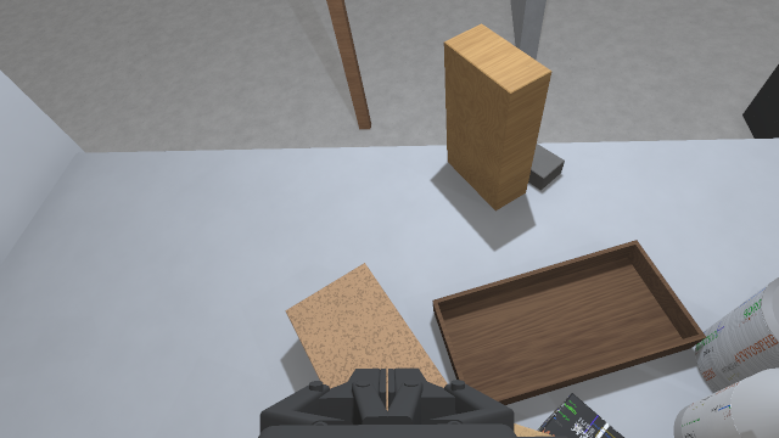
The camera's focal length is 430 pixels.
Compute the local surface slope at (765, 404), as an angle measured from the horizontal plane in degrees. 60
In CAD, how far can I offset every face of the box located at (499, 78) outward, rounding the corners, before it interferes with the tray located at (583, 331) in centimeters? 9.5
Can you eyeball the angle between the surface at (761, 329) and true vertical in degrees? 1
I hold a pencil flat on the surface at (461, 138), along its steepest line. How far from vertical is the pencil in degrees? 0
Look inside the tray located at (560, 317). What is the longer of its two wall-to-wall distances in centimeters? 20.2
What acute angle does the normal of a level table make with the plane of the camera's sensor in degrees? 55
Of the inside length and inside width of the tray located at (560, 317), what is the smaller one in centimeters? 9.4
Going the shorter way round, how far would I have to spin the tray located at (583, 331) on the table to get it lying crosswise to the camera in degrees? 14
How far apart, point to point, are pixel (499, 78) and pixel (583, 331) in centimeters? 24.5
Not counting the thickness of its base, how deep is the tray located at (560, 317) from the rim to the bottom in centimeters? 2.6
